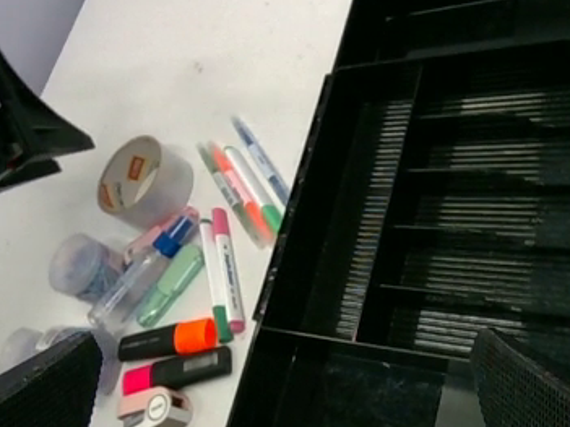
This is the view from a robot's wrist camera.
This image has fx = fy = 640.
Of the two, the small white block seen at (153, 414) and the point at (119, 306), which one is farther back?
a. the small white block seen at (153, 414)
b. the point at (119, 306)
b.
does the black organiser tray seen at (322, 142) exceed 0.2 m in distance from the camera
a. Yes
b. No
a.
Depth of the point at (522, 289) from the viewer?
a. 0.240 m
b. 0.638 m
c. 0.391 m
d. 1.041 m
c.
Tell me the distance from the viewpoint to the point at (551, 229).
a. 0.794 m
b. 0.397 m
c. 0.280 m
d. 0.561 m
b.
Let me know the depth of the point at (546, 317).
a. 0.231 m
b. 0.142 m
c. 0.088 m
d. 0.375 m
d.
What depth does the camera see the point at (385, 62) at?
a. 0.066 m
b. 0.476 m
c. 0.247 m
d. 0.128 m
b.
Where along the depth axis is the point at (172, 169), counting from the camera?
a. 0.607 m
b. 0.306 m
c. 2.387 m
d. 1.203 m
a.
